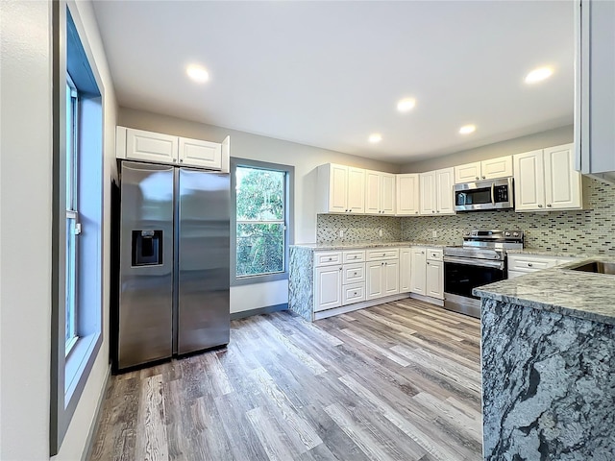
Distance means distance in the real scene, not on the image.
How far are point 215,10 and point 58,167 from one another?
1.30 meters

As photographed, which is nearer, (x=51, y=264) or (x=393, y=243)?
(x=51, y=264)

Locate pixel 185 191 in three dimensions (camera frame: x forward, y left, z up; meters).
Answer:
(2.48, 1.13, 0.36)

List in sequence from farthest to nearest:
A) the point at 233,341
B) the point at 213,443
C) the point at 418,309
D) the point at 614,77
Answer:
1. the point at 418,309
2. the point at 233,341
3. the point at 213,443
4. the point at 614,77

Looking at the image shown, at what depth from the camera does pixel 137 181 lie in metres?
2.26

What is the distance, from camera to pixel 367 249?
3.97 meters

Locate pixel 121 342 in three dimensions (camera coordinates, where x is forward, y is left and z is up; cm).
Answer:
(221, 154, -93)

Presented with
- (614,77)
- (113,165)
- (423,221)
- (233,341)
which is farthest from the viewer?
(423,221)

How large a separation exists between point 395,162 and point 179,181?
161 inches

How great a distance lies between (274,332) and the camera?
307 cm

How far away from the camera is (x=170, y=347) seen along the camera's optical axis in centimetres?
242

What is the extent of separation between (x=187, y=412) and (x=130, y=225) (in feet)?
4.93

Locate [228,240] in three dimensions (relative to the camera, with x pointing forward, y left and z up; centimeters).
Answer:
(270, 80, -10)

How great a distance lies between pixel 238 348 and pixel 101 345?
47.1 inches

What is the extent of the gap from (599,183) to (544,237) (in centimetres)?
80

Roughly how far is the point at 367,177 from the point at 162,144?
9.84 feet

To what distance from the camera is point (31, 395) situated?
2.51 ft

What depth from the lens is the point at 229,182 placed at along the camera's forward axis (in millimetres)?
2715

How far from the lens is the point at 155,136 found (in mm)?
2477

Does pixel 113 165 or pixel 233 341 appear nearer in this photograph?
pixel 113 165

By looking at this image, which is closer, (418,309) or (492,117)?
(492,117)

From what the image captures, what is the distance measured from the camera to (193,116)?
10.1ft

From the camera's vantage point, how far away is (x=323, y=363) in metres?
2.37
